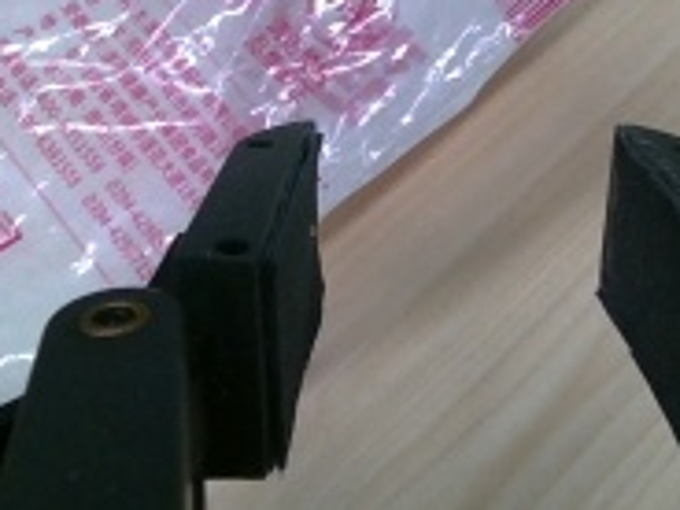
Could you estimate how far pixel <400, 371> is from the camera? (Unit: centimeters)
around 17.0 cm
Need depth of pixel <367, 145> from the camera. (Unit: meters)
around 0.161 m
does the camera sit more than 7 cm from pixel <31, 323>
yes
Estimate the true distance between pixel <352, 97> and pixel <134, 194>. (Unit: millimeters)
around 47 mm
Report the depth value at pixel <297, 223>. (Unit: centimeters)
around 9.4 cm
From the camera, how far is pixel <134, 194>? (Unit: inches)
around 6.4 in
